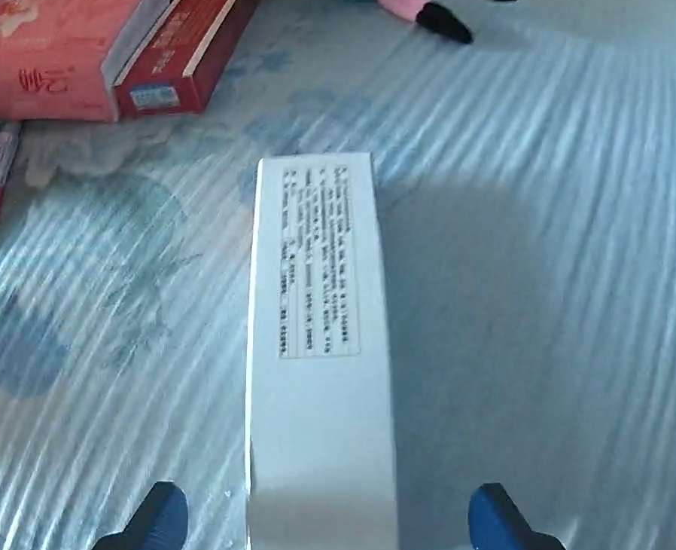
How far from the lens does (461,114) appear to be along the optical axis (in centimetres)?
20.2

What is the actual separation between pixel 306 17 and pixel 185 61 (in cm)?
8.9

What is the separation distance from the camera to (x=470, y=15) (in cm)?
24.7

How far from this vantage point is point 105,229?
0.183 metres

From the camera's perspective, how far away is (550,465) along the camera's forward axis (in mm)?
129

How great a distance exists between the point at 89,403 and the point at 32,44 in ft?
0.613

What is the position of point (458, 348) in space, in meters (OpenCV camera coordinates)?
(0.040, 0.024, 0.150)

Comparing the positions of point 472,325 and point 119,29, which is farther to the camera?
point 119,29

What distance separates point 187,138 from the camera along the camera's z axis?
0.204 metres

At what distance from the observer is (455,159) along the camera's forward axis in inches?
7.42

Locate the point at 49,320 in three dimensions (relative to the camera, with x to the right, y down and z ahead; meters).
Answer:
(-0.119, 0.014, 0.165)

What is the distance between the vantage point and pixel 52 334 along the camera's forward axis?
0.162 metres

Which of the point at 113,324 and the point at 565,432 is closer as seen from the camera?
the point at 565,432

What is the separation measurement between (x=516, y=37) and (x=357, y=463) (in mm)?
251

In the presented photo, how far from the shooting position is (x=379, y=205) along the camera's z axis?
7.01 inches

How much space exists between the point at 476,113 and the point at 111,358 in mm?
187

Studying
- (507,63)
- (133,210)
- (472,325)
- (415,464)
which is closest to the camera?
(415,464)

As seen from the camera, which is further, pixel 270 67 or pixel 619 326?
pixel 270 67

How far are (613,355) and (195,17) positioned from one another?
9.96 inches

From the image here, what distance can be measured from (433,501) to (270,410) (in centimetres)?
5.9

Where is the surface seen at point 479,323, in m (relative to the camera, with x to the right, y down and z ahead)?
(0.048, 0.015, 0.153)

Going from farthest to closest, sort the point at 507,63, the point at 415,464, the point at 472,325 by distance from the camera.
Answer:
the point at 507,63 → the point at 472,325 → the point at 415,464

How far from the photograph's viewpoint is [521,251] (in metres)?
0.166
